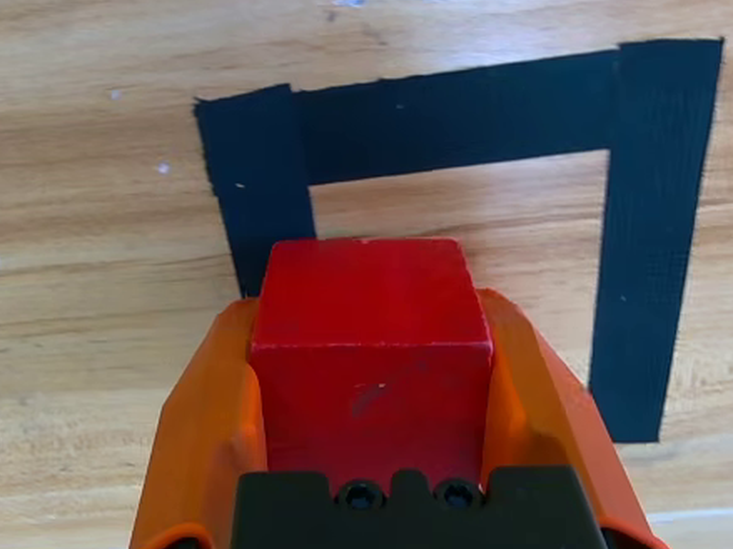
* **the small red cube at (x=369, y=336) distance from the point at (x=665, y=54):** 3.1 in
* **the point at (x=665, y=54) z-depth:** 5.1 in
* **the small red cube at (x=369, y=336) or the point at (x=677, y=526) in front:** the small red cube at (x=369, y=336)
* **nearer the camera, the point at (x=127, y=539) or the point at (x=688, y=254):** the point at (x=688, y=254)
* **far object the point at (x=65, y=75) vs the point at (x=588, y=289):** the point at (x=588, y=289)
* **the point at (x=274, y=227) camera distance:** 5.6 in
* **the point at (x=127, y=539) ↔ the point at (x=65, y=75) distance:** 5.4 in
